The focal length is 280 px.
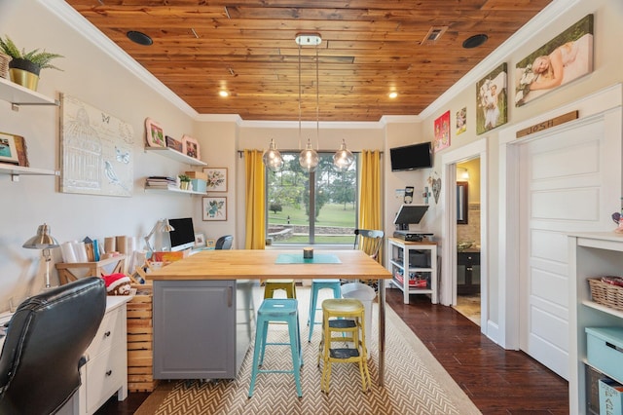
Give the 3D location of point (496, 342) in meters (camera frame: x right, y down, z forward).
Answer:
(1.84, 1.34, 2.78)

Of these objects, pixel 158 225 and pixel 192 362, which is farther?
pixel 158 225

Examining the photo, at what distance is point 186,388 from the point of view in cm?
210

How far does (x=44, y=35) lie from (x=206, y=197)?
285 centimetres

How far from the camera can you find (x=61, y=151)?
6.73ft

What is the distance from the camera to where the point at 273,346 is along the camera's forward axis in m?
2.76

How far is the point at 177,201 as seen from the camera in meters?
3.98

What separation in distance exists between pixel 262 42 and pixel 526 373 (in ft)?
11.7

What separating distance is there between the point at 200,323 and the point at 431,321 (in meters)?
2.65

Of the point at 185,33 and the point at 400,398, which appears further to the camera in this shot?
the point at 185,33

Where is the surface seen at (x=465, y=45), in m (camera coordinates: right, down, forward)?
(1.42, -1.49, 2.57)

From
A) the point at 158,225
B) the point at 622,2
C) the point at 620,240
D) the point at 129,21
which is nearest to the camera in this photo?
the point at 620,240

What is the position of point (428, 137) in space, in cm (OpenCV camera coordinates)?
(186, -110, 444)

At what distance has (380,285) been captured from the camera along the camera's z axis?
2090 millimetres

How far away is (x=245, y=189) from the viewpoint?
15.7ft

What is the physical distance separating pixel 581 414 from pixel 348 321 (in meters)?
1.44

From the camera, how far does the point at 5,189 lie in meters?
1.67

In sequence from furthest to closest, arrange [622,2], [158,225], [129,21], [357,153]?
[357,153], [158,225], [129,21], [622,2]

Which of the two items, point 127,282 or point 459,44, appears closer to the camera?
point 127,282

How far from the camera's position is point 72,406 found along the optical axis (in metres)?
1.57

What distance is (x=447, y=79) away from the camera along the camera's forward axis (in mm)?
3309

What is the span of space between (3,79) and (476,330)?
14.0 ft

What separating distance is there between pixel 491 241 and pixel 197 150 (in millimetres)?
4131
